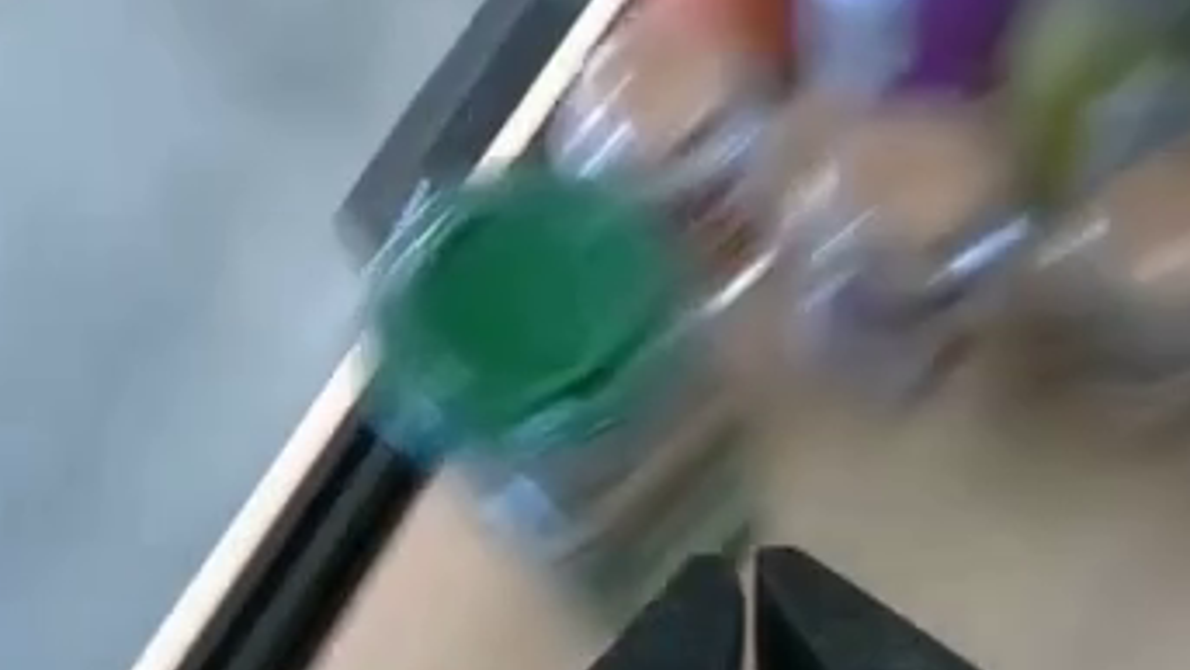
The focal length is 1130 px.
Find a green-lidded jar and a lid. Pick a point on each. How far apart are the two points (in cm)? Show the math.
Green-lidded jar: at (549, 376), depth ≈ 14.5 cm
Lid: at (525, 282), depth ≈ 14.9 cm
Difference across the image ≈ 1.3 cm
Depth difference = 14.9 − 14.5 = 0.4 cm
Total distance = √(difference across the image² + depth difference²) = √(1.3² + 0.4²) = 1.4 cm
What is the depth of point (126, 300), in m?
1.359
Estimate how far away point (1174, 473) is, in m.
0.228
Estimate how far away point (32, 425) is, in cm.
130.8
